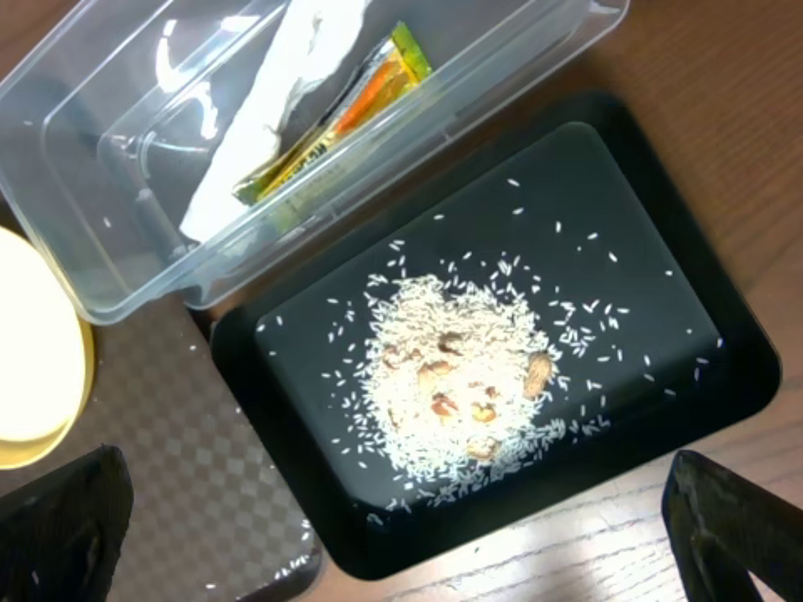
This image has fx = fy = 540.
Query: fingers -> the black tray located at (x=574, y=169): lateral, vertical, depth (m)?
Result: Right by 0.102 m, up by 0.011 m, forward by 0.237 m.
